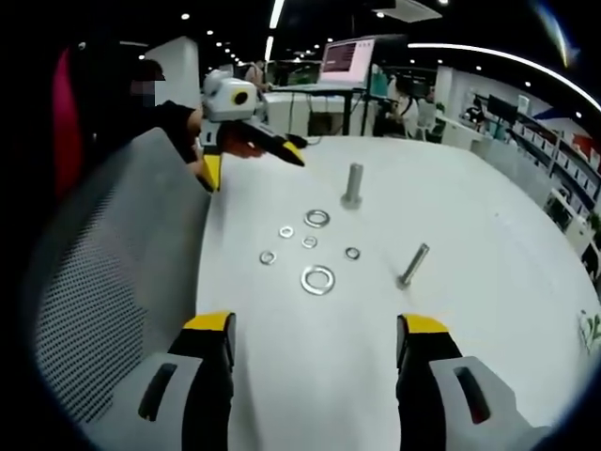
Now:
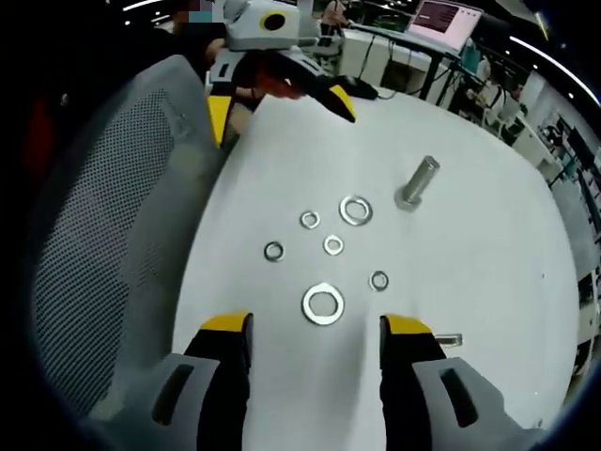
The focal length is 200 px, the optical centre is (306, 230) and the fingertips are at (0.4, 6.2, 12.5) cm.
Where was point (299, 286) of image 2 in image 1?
[294, 273]
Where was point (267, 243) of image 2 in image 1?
[260, 253]
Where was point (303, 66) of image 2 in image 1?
[262, 130]
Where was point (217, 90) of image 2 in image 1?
[208, 151]
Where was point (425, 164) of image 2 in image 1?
[353, 169]
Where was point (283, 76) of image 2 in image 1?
[247, 140]
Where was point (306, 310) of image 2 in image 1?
[305, 286]
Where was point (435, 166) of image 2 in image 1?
[360, 167]
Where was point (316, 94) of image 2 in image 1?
[274, 150]
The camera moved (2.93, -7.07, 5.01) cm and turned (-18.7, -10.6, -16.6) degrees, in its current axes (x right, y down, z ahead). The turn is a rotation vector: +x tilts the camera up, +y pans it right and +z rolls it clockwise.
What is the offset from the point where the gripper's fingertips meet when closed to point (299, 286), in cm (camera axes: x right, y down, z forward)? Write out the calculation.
In image 1: (294, 273)
Lens distortion: small
Without the rotation = (294, 273) rotated by (18.7, 10.6, 16.6) degrees = (329, 208)
Parallax in y = 208 - 286 = -78 px
Pixels from centre = 208 - 230 = -22 px
Depth = (focal length × move down - pixels from centre × move ahead) / parallax = (200 × (-7.07) - (-22) × 5.01) / (-78) = (-1414 - (-110.22)) / (-78) = -1303.78 / (-78) = 16.7 cm
Right of the camera = (x - centre x) × depth / focal length = (299 - 306) × 16.7 / 200 = -0.6 cm
Down from the camera = (y - centre y) × depth / focal length = (286 - 230) × 16.7 / 200 = 4.7 cm
From the fingertips = (right, down, depth) - fingertips = (-0.6, 4.7, 16.7) - (0.4, 6.2, 12.5) = (-1.0, -1.5, 4.2) cm
If I closed now, would that point be between the fingertips? no
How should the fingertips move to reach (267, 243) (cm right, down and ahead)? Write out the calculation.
In image 1: (260, 253)
Lens distortion: small
Without the rotation = (260, 253) rotated by (18.7, 10.6, 16.6) degrees = (302, 179)
Parallax in y = 179 - 243 = -64 px
Pixels from centre = 179 - 230 = -51 px
Depth = (focal length × move down - pixels from centre × move ahead) / parallax = (200 × (-7.07) - (-51) × 5.01) / (-64) = (-1414 - (-255.51)) / (-64) = -1158.49 / (-64) = 18.1 cm
Right of the camera = (x - centre x) × depth / focal length = (267 - 306) × 18.1 / 200 = -3.5 cm
Down from the camera = (y - centre y) × depth / focal length = (243 - 230) × 18.1 / 200 = 1.2 cm
From the fingertips = (right, down, depth) - fingertips = (-3.5, 1.2, 18.1) - (0.4, 6.2, 12.5) = (-3.9, -5.0, 5.6) cm
If I closed now, would that point be between the fingertips? no
